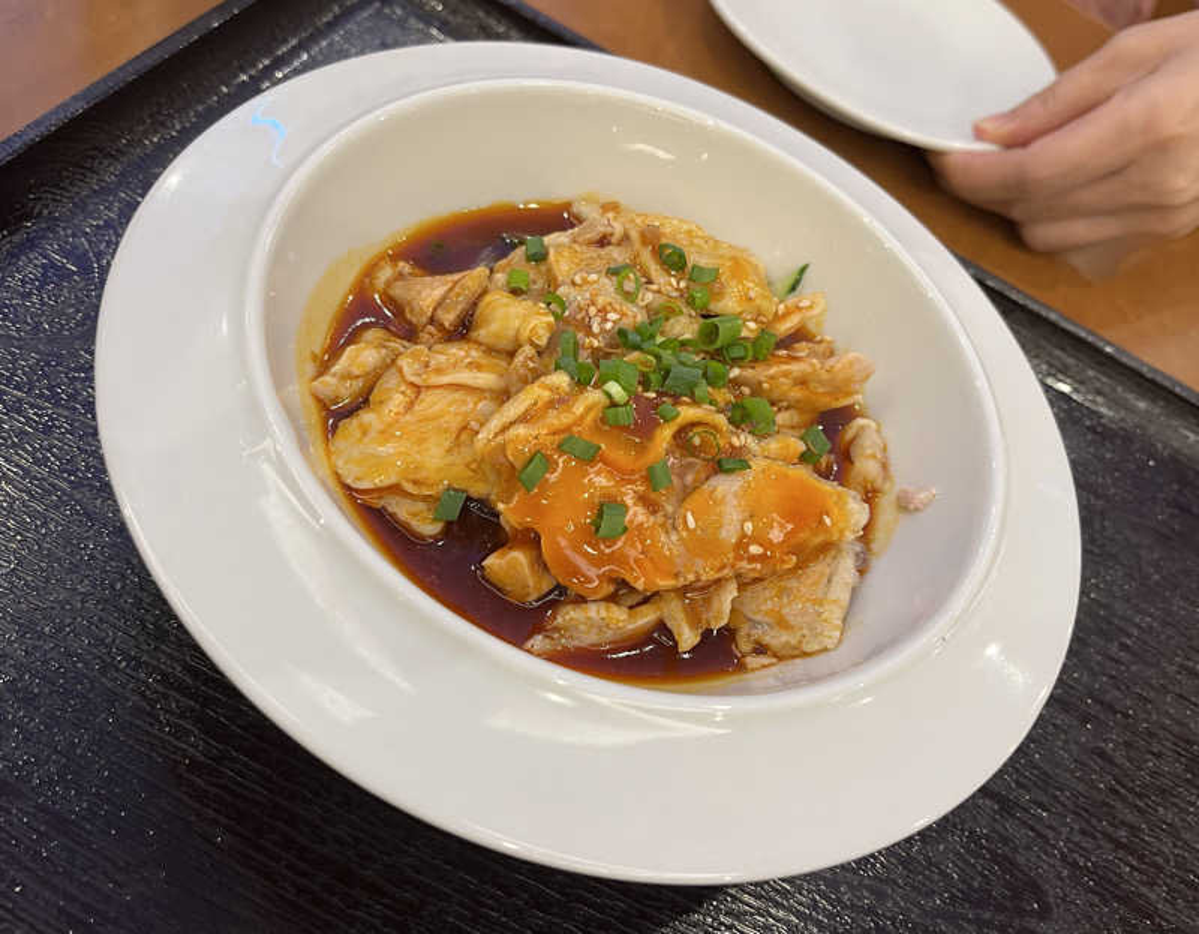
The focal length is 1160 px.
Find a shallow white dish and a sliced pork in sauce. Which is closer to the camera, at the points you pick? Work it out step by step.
Shallow white dish: at (463, 696), depth ≈ 20.6 cm
Sliced pork in sauce: at (609, 438), depth ≈ 25.0 cm
Compare the depths: 20.6 < 25.0
Closer to the camera: shallow white dish
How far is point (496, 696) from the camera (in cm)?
20.7
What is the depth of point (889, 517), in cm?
28.1
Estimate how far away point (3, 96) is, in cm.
31.6
